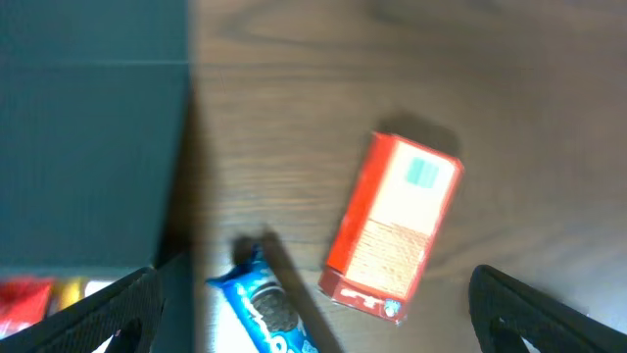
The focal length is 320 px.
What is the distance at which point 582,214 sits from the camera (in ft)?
0.981

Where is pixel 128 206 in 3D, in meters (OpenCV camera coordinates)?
(-0.133, 0.023, 0.231)

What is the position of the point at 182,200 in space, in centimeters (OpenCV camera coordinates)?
(-11.6, 2.3, 28.8)

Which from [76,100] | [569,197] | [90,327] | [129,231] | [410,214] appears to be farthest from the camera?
[569,197]

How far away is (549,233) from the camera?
29.9 cm

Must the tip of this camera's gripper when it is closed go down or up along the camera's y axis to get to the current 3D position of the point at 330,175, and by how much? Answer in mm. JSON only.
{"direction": "up", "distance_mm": 35}

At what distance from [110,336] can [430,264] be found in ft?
0.911

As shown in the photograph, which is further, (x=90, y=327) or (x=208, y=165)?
(x=208, y=165)

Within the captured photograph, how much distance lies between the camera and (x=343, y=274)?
0.823 ft

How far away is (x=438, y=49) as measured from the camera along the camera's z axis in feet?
0.957

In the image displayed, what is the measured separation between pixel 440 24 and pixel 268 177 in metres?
0.212

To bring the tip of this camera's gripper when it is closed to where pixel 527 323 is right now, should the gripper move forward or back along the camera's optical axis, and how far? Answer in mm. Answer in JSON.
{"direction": "back", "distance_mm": 24}

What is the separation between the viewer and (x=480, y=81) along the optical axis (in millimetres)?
293

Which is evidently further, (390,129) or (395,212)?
(390,129)

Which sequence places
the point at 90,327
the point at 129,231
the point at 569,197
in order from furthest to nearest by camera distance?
the point at 569,197
the point at 129,231
the point at 90,327

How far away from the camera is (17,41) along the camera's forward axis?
11.06 inches

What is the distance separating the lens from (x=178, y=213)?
28.8 centimetres

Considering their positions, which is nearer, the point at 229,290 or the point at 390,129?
the point at 229,290

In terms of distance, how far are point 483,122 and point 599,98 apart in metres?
0.113

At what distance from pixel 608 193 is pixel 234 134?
357 mm

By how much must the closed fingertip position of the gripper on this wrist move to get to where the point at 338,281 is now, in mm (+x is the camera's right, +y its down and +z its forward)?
(22, 50, 158)

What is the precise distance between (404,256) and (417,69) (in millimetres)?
169

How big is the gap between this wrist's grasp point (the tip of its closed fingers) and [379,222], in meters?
0.165

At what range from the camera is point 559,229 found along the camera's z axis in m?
0.299

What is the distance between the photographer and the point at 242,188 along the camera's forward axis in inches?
11.40

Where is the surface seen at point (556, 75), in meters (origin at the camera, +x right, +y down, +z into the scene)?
(0.231, -0.094, 0.295)

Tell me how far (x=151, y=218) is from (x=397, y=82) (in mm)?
235
